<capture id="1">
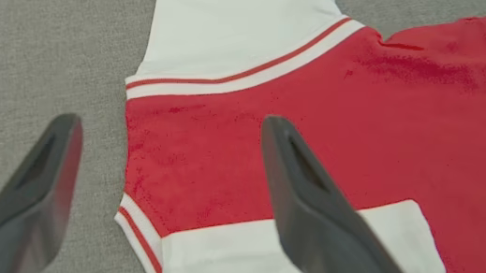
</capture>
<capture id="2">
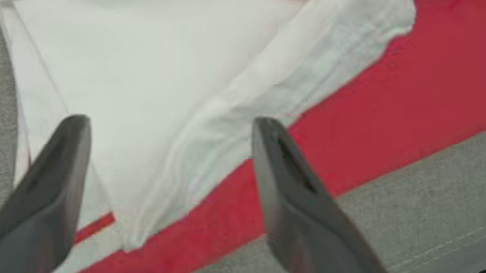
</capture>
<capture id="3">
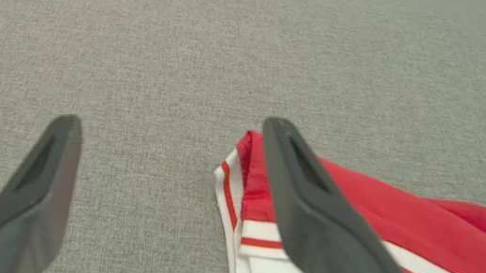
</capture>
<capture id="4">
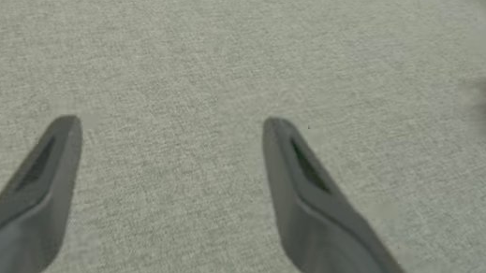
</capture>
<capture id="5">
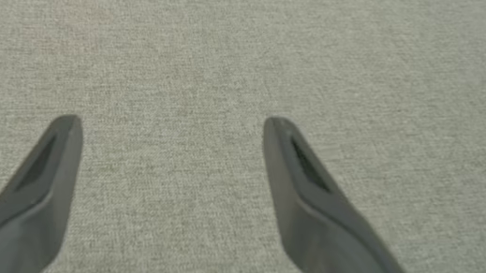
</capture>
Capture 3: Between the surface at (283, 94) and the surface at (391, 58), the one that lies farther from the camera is the surface at (391, 58).
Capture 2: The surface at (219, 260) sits 18.0 centimeters from the camera.
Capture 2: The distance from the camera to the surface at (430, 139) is 22.7 centimeters.
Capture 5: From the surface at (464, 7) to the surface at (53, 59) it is 27.9 centimeters.
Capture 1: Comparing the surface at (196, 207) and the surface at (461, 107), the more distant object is the surface at (461, 107).
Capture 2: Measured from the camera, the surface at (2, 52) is 15.5 centimeters away.
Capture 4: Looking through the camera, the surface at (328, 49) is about 29.7 centimeters away.
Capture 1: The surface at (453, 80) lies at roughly 31.3 centimeters from the camera.
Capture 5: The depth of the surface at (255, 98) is 22.2 centimeters.
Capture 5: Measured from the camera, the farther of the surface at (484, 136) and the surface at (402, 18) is the surface at (402, 18).
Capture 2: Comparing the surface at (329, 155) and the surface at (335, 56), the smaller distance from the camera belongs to the surface at (335, 56).
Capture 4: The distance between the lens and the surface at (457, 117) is 28.5 centimeters.
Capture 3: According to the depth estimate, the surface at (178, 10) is 35.9 centimeters from the camera.
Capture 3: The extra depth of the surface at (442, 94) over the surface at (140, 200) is 11.9 centimeters.
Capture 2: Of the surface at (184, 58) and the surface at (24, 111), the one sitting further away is the surface at (184, 58).
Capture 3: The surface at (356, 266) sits 7.4 centimeters from the camera.
